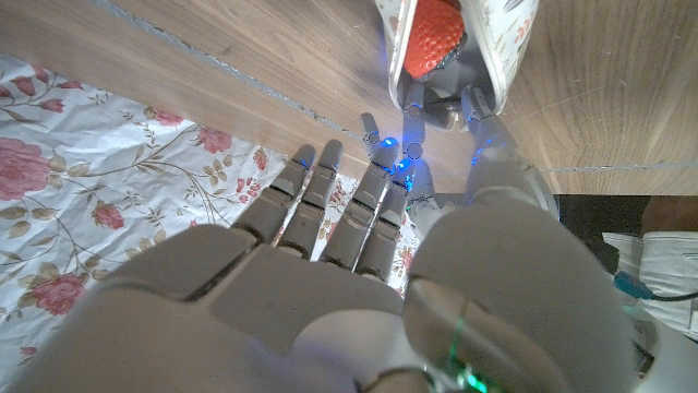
**I want to know how far the point at 172,149 is from the point at 354,156. [cm]**
35.0

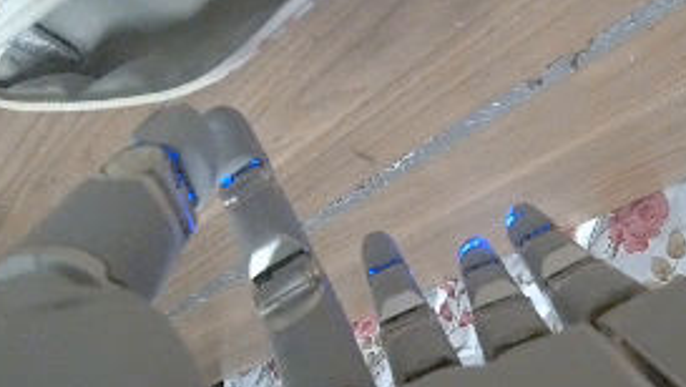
**I want to know how far the point at 619,124 is from the point at 267,255. [cm]**
31.6

